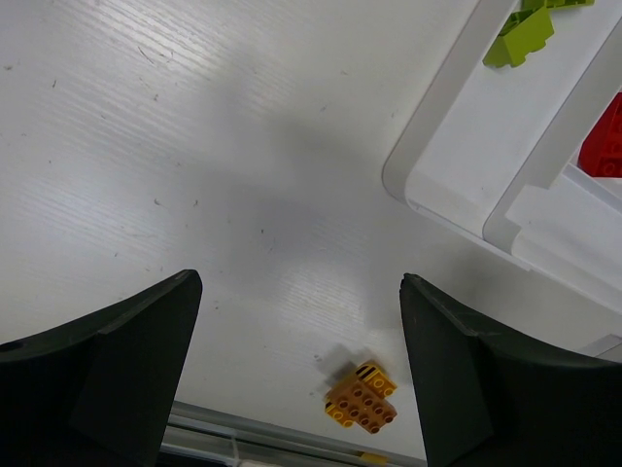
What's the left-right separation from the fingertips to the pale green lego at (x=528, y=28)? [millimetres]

It comes to 141 mm to the right.

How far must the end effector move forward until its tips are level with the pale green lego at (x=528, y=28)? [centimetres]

The pale green lego at (x=528, y=28): 17 cm.

